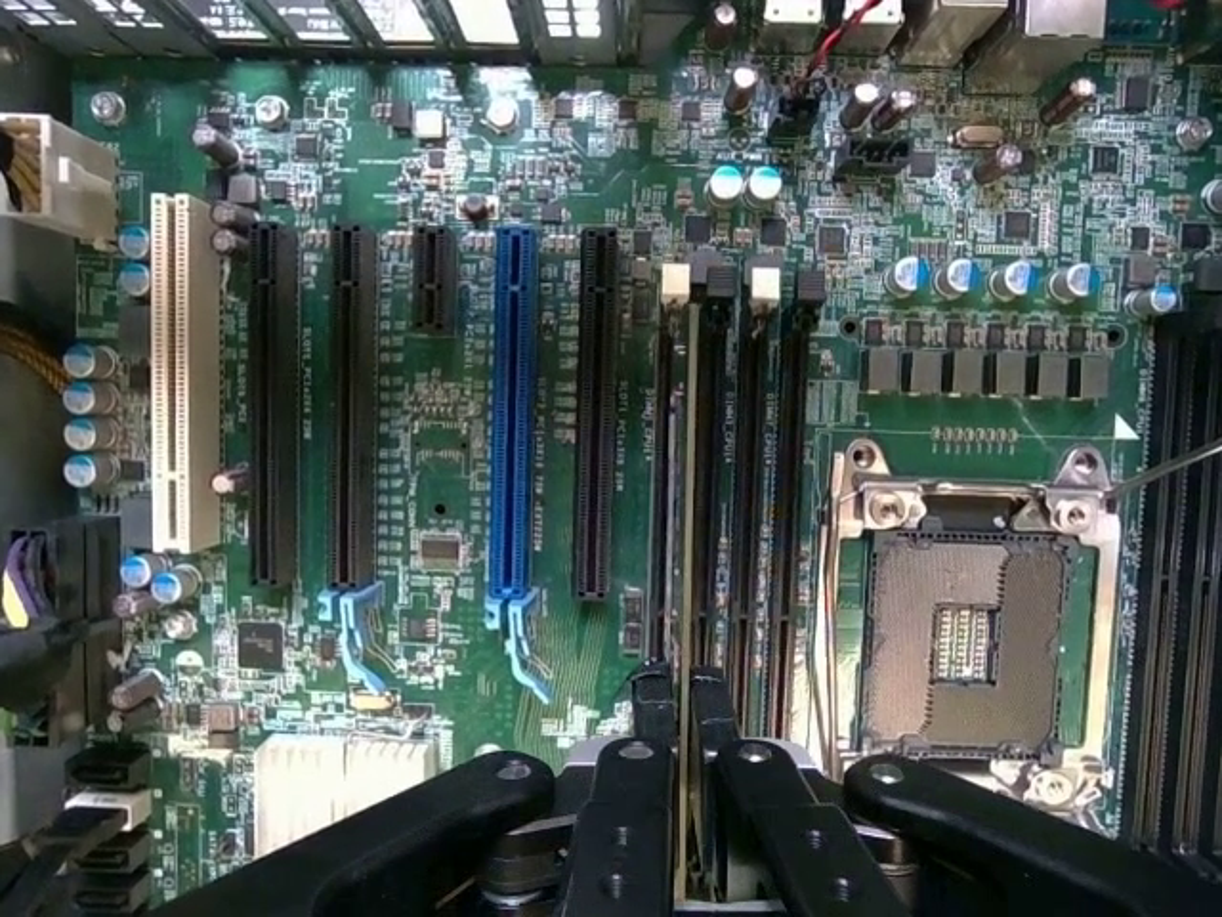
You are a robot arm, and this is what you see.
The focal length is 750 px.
Query: Please check if the empty CPU socket's width goes beyond 36mm.
Result: Yes.
Query: Checking: how far is the empty CPU socket at column 963, row 639 from the ram at column 684, row 480?
Result: About 82mm apart.
Query: What distance is the empty CPU socket from the camera at?
Result: Depth: 190mm.
